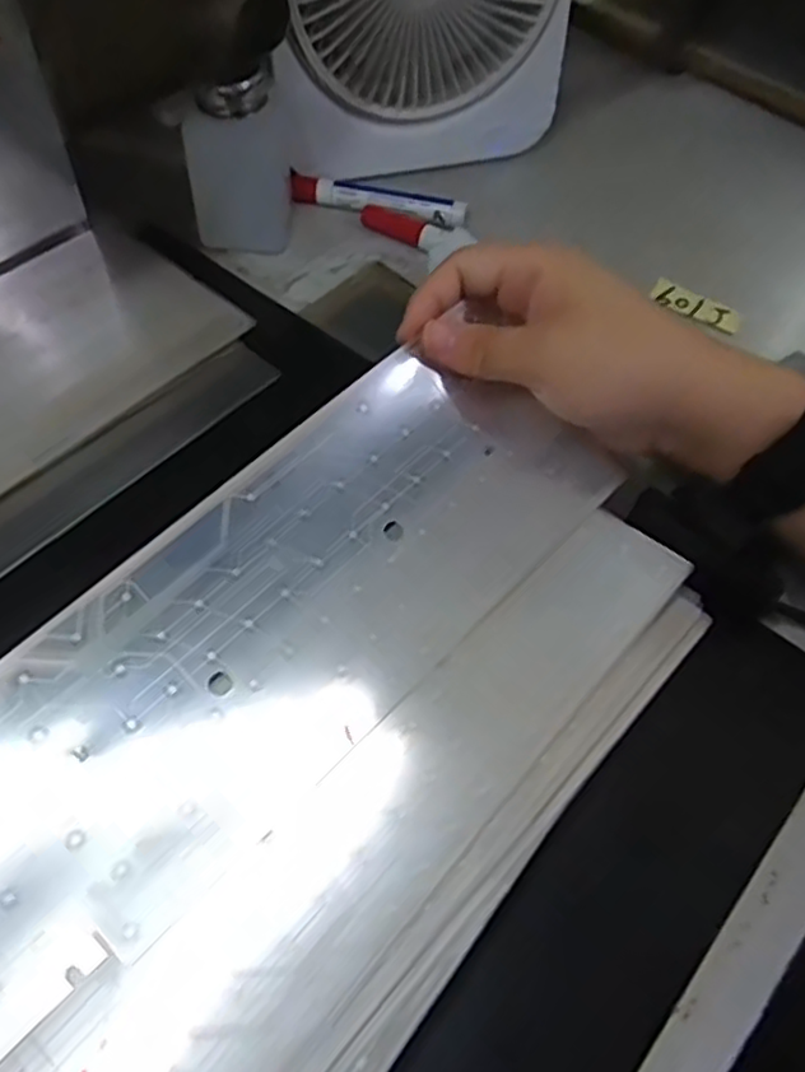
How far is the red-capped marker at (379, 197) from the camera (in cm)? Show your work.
Edge pixels: (290, 186), (466, 215)
True size across the view: about 11.6 cm
Size in pixels = sqrt((466 - 290)^2 + (215 - 186)^2) = 178 px
Focal length: about 790 px
Depth = focal length * true size / size in pixels = 790 * 11.6 / 178 = 51.5 cm
